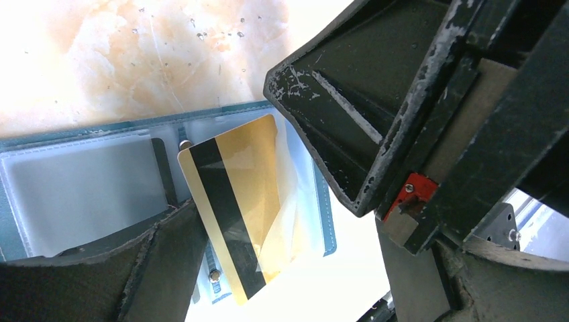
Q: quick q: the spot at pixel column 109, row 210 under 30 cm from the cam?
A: yep
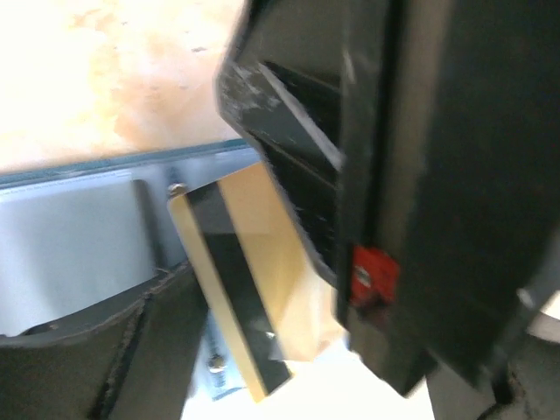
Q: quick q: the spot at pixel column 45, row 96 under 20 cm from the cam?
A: yep
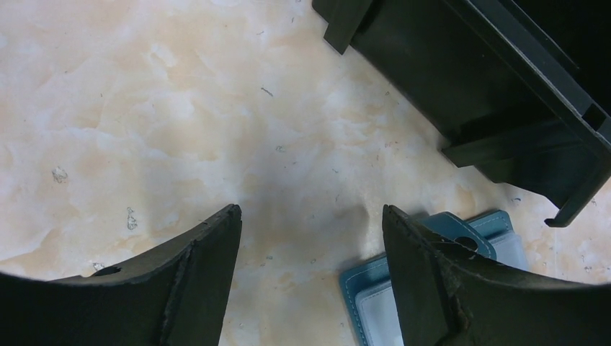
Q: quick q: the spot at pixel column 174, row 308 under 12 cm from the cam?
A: yep
